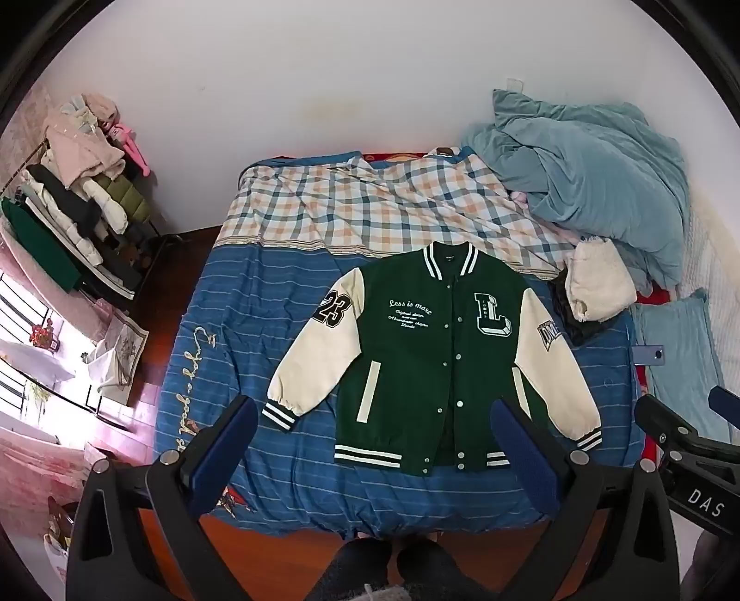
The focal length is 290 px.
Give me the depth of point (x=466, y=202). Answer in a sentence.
I'd say 90.3 cm.

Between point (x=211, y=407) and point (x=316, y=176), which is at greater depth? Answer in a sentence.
I think point (x=316, y=176).

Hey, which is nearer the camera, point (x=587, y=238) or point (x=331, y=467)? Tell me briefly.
Going with point (x=331, y=467).

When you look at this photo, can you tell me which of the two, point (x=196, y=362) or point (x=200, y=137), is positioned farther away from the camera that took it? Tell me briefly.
Looks like point (x=200, y=137).

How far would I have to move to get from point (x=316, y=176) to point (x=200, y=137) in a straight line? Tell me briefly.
approx 69.0 cm

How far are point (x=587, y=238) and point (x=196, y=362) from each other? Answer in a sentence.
That's roughly 129.3 cm.

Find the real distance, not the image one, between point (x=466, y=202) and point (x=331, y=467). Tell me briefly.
~91.5 cm

